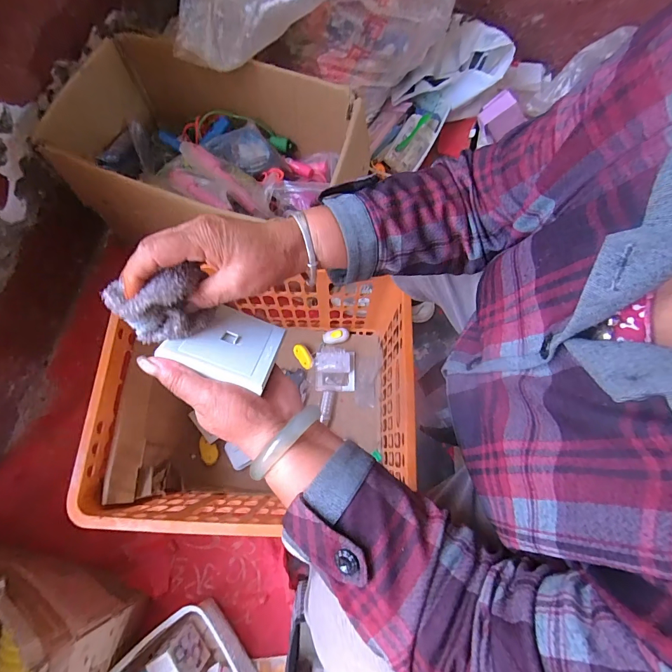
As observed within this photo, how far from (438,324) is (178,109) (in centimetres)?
85.1

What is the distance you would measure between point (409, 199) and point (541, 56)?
1.115 m

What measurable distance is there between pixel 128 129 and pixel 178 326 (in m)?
0.815

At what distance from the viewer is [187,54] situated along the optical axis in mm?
696

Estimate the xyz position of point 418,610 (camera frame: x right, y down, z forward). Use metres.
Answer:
(0.053, 0.177, 0.233)

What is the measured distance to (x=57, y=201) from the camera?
0.782 meters

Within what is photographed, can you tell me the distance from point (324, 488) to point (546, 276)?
21.3 cm

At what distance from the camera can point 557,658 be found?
0.588ft

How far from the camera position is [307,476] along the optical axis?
0.871 ft

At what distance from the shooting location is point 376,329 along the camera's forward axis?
827 millimetres

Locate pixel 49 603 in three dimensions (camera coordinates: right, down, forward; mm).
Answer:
(-416, 390, 525)

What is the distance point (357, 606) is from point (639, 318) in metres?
0.253

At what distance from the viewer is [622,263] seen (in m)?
0.173

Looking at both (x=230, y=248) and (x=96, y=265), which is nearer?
(x=230, y=248)

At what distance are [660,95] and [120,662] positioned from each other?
0.936m

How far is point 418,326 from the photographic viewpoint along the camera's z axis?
0.883 m

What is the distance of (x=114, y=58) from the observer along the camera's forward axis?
769 millimetres

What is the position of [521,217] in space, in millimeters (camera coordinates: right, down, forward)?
(152, -97, 294)

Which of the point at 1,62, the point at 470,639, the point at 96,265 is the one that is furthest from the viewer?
the point at 96,265

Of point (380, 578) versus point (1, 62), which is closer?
point (380, 578)

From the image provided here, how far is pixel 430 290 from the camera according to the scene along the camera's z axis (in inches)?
20.18

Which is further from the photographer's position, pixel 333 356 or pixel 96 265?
pixel 96 265

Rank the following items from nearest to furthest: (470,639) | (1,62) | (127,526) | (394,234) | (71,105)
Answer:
(470,639) → (394,234) → (127,526) → (1,62) → (71,105)
